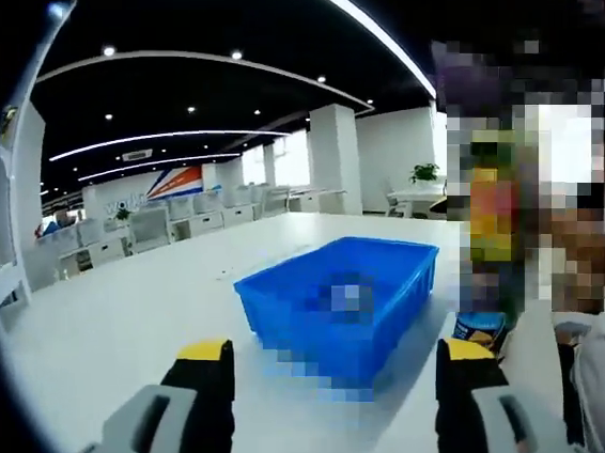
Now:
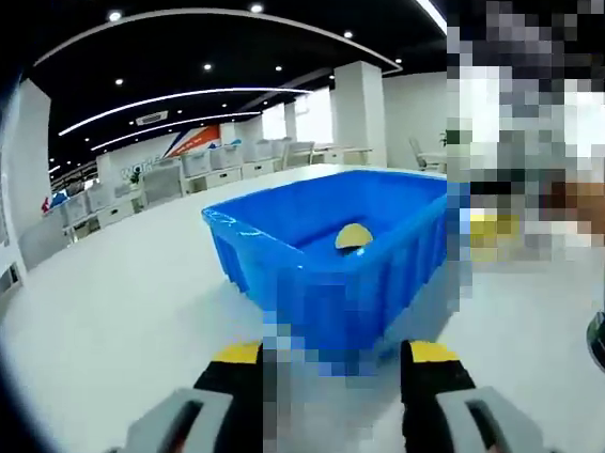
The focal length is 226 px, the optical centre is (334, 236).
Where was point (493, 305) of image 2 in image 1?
hidden
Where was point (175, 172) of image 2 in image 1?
[161, 215]
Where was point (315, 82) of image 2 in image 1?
[292, 124]
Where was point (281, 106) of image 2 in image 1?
[260, 148]
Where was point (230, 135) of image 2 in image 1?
[211, 176]
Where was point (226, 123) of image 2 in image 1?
[207, 164]
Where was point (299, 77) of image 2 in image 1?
[277, 120]
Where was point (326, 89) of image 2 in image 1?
[303, 131]
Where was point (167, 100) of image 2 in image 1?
[152, 139]
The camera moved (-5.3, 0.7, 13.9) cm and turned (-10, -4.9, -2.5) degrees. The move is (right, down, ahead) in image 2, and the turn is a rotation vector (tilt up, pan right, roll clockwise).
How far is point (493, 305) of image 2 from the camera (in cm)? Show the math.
Same point in image 1: hidden, so can't triangulate
Depth ≈ 14.3 cm
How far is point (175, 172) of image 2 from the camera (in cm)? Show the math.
Same point in image 1: (161, 215)
Lens distortion: too large to triangulate
Depth ≈ 158.4 cm
